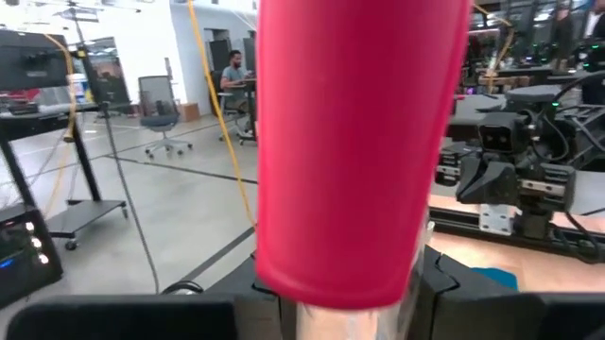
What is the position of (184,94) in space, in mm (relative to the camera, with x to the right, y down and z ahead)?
(-2228, -1450, 5656)

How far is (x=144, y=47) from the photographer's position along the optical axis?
5.282m

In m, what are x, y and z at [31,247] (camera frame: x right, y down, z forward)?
(-1.619, 0.444, 1.794)

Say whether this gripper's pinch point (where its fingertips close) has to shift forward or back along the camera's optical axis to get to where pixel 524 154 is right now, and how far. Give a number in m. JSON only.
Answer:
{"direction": "forward", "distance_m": 0.311}

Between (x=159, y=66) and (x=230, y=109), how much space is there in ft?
5.472

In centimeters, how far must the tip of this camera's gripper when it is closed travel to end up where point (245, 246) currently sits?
214.3

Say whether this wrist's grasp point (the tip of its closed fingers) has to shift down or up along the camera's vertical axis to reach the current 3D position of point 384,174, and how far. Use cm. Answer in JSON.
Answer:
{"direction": "up", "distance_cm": 1.9}

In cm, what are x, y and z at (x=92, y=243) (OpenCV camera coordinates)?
(-161.0, 53.1, 229.3)

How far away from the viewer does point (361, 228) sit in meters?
0.058

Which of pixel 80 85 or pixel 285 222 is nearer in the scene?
pixel 285 222

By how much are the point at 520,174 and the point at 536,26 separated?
160.46 inches

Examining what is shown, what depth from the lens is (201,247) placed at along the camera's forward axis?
215.6cm

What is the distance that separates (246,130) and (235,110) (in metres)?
0.420

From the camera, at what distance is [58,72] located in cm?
217.4

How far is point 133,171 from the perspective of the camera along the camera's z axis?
12.576 ft

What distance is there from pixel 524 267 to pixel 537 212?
103 millimetres

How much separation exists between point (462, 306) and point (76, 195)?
357.6 centimetres

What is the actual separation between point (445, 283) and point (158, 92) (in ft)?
15.258

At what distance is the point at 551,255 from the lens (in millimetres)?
525

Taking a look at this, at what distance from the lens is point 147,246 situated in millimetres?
2220

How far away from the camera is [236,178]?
338.2 cm

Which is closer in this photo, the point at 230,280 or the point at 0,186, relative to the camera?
the point at 230,280

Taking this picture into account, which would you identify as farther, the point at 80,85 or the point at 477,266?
the point at 80,85

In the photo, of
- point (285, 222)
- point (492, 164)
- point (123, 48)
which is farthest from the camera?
point (123, 48)

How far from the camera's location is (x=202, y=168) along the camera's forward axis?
3.784 m

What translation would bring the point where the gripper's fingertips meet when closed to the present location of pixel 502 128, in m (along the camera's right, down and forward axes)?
(0.253, -0.078, 0.295)

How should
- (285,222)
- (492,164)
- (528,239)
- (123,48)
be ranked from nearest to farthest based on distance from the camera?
1. (285,222)
2. (492,164)
3. (528,239)
4. (123,48)
